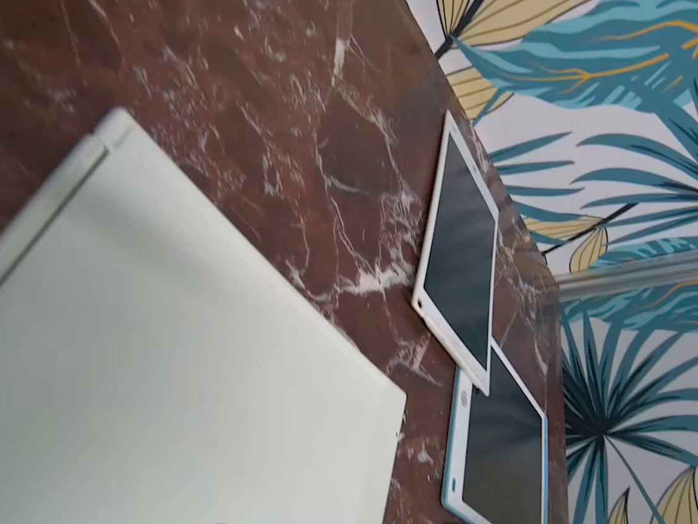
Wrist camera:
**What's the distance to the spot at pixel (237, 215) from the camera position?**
22.7 centimetres

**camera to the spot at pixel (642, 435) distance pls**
67.6 centimetres

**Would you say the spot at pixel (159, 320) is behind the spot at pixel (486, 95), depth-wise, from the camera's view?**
nope

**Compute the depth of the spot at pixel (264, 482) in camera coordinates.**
20.5 centimetres

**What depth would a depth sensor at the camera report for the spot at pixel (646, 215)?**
70.4 centimetres

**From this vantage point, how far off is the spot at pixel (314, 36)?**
31.6 centimetres

